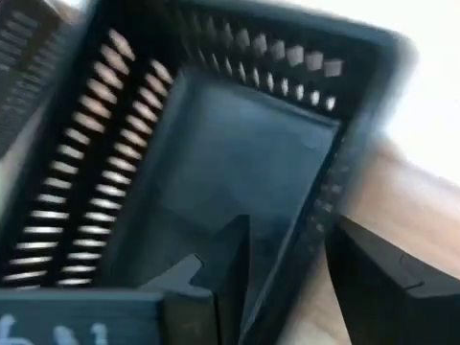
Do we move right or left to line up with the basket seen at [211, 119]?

left

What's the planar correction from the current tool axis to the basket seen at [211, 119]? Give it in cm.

3.4 centimetres to the left / 2.5 centimetres up

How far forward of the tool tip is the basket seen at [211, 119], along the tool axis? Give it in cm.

7.0 centimetres

